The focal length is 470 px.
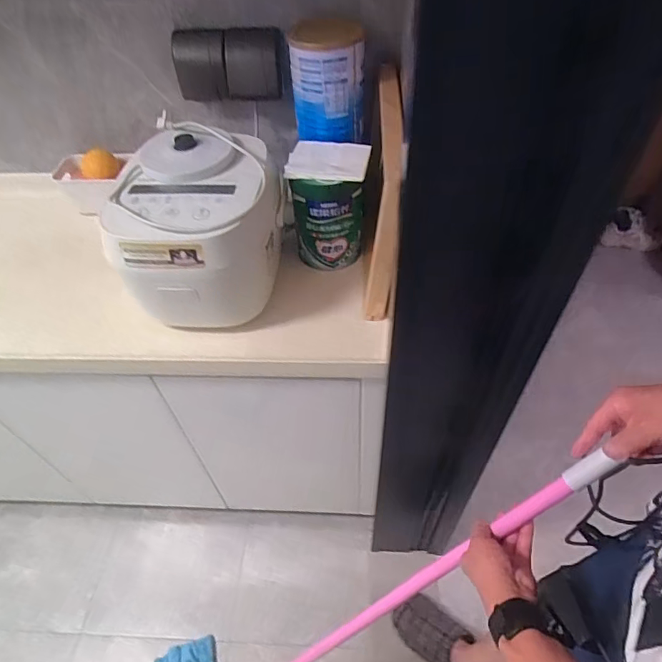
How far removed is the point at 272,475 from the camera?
1.28 m

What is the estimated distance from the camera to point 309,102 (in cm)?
80.1

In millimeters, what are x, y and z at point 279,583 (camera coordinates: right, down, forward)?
(-142, 700, 1292)

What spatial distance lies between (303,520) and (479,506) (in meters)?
0.52

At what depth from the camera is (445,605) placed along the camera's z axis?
118.2 centimetres

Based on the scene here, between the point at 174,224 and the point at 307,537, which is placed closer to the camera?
the point at 174,224

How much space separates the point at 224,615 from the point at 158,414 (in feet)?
1.94

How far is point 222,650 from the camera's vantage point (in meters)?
1.19

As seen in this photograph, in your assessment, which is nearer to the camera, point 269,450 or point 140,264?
point 140,264

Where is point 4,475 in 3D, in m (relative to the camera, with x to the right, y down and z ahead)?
(-0.960, 0.424, 1.371)

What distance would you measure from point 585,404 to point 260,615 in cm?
120.9

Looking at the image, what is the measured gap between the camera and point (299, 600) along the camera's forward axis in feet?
4.13

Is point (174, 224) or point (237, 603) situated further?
point (237, 603)

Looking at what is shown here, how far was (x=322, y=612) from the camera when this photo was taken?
1.24 metres

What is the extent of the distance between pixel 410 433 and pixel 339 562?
41.6 cm

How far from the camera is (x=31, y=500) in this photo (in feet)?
4.70

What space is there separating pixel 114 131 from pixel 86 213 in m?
0.20

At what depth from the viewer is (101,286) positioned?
36.44 inches

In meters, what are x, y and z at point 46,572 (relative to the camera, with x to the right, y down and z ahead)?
(-0.827, 0.701, 1.355)

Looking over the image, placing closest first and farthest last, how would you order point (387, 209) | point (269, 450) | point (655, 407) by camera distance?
point (655, 407)
point (387, 209)
point (269, 450)

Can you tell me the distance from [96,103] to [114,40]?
16.3 cm

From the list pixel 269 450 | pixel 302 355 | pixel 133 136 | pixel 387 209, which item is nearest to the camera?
pixel 387 209

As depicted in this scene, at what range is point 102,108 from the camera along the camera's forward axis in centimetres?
100.3
